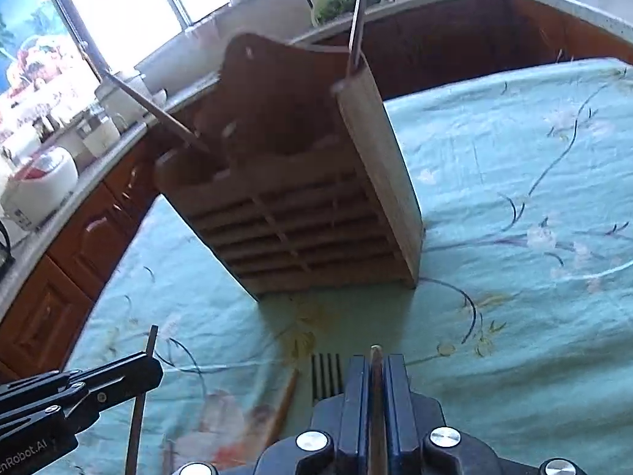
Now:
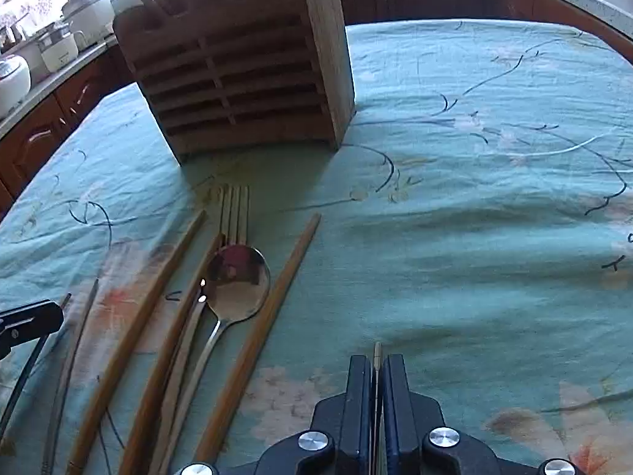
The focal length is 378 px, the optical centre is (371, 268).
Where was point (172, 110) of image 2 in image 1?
[238, 259]
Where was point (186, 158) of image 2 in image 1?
[261, 296]
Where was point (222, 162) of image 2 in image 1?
[301, 304]
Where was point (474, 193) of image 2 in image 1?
[556, 337]
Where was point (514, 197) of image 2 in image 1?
[594, 337]
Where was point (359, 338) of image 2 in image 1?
out of view
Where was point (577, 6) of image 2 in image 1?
[611, 32]
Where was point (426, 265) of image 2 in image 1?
[517, 428]
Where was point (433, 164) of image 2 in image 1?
[513, 303]
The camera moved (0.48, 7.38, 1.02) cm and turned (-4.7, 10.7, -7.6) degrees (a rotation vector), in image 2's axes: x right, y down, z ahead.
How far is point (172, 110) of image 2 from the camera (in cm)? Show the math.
Match in image 1: (238, 259)
Lens distortion: too large to triangulate
Depth ~ 23.8 cm
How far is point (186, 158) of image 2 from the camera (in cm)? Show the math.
Match in image 1: (261, 296)
Lens distortion: too large to triangulate
Depth ~ 27.6 cm
